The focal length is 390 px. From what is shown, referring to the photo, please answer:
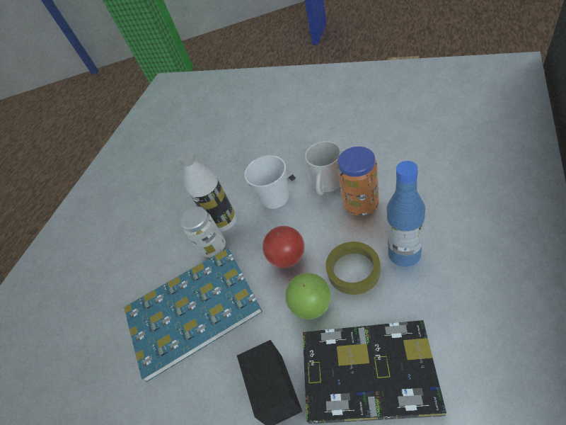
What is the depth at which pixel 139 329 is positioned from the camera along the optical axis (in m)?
0.74

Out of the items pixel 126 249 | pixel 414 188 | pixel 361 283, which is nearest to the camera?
pixel 414 188

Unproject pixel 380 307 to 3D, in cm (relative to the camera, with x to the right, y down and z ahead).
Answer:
(17.1, 16.6, 67.8)

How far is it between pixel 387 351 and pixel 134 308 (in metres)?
0.49

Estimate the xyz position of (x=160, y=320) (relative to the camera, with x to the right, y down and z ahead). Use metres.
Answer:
(-0.236, 0.208, 0.743)

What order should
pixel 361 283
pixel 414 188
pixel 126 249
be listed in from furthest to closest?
pixel 126 249 > pixel 361 283 > pixel 414 188

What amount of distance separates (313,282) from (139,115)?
0.90 m

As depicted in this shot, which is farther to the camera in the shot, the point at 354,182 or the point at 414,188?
the point at 354,182

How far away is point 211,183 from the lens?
76.8cm

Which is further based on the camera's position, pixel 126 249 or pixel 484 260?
pixel 126 249

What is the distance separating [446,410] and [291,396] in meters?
0.23

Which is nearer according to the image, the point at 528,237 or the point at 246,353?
the point at 246,353

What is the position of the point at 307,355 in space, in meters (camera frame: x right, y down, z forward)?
(0.040, 0.235, 0.635)

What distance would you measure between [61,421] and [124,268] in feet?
1.01

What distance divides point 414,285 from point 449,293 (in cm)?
5.9

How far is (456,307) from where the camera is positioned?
64.8cm

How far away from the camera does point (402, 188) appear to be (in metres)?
0.57

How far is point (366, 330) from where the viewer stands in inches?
25.11

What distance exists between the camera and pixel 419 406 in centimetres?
55.4

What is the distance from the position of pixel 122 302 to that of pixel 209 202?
28.1 centimetres

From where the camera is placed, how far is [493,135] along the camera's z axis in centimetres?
86.0

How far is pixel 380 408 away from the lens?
56.4 cm

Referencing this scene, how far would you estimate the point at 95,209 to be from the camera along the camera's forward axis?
1.01 meters
